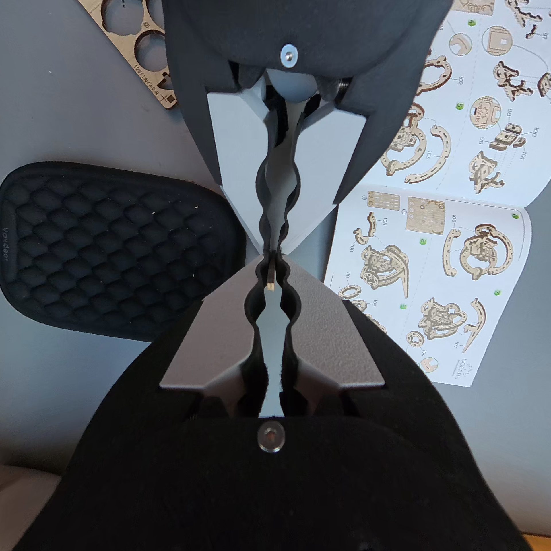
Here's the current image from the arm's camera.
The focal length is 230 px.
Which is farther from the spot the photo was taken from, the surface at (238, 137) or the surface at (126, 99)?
surface at (126, 99)
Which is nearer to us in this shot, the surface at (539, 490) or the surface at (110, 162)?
surface at (110, 162)
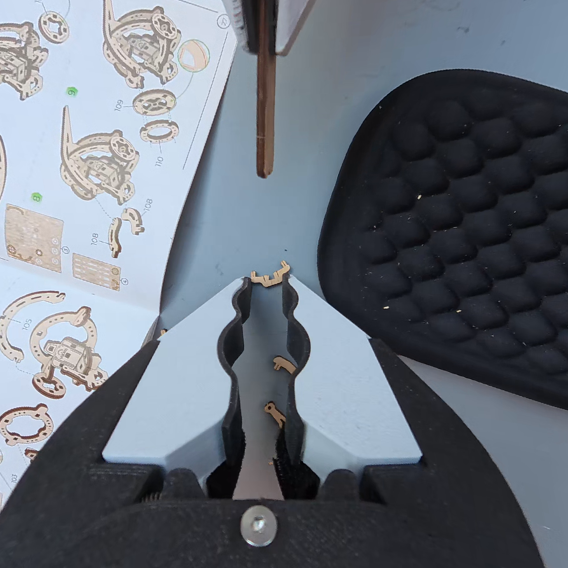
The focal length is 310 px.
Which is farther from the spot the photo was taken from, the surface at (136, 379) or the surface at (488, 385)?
surface at (488, 385)
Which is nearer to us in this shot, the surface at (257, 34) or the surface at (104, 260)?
surface at (257, 34)
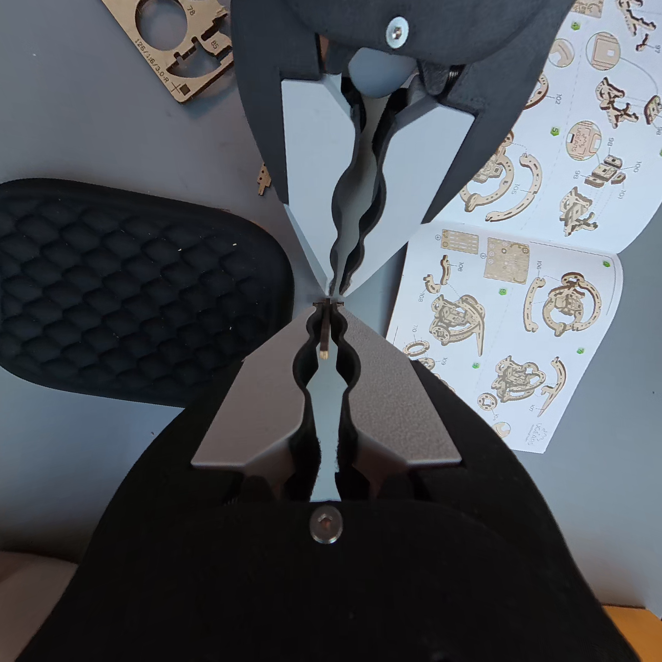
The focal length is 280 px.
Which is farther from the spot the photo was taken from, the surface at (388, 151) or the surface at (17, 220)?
surface at (17, 220)
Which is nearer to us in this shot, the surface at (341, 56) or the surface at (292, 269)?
surface at (341, 56)
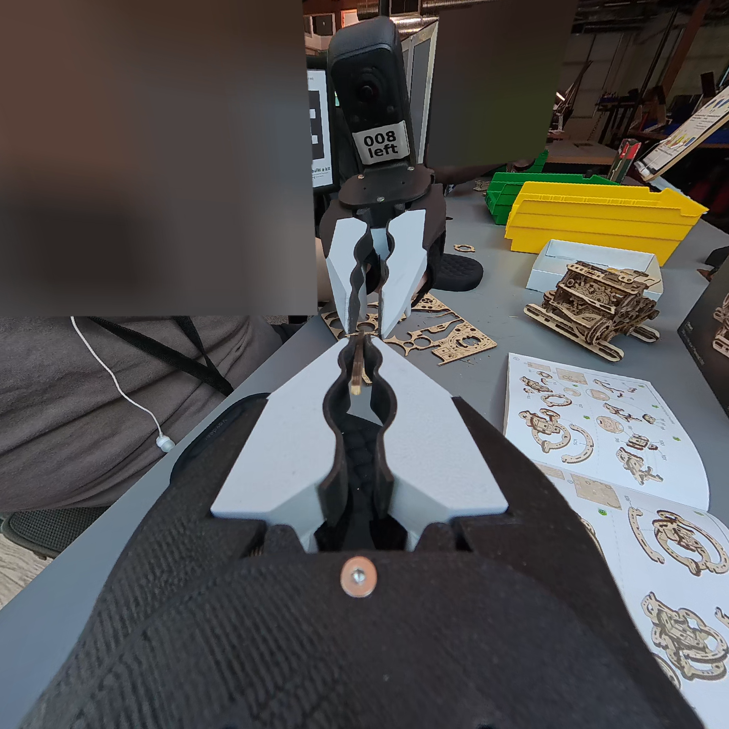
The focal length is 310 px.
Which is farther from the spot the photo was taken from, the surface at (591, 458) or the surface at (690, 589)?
surface at (591, 458)
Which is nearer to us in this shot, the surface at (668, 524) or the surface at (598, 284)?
surface at (668, 524)
